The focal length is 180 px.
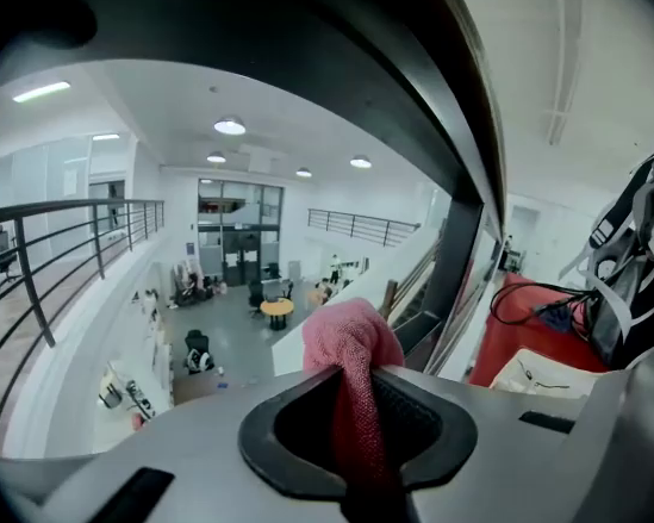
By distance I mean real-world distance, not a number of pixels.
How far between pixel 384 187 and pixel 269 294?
5970mm

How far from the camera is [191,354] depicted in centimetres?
295.6

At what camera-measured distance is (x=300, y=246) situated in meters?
9.105

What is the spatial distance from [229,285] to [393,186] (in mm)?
7580

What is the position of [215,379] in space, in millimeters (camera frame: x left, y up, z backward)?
(2054, -2019, -2616)

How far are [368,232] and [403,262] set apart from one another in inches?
116.26

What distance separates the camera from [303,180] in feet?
25.813

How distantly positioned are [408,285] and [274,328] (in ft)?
13.596

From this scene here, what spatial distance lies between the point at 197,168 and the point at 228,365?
5.996 meters

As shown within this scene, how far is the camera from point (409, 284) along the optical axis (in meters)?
3.400

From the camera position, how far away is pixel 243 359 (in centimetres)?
396.6

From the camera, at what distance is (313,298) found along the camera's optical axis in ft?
20.310

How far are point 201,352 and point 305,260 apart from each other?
266.24 inches

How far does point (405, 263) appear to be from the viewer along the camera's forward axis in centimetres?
330.1

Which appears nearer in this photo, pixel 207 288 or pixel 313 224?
pixel 207 288

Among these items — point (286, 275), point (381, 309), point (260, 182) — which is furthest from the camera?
point (286, 275)

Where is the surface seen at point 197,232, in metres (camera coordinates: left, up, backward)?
(4.814, 1.114, -6.115)

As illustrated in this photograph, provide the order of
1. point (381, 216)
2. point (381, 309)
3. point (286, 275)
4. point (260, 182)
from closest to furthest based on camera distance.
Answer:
point (381, 309) → point (381, 216) → point (260, 182) → point (286, 275)

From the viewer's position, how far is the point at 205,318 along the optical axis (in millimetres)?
5288

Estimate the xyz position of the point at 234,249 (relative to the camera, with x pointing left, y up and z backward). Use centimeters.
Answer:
(393.5, 54.1, -740.1)

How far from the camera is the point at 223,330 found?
489.4 centimetres

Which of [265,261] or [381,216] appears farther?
[265,261]

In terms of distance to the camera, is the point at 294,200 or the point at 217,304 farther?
the point at 294,200
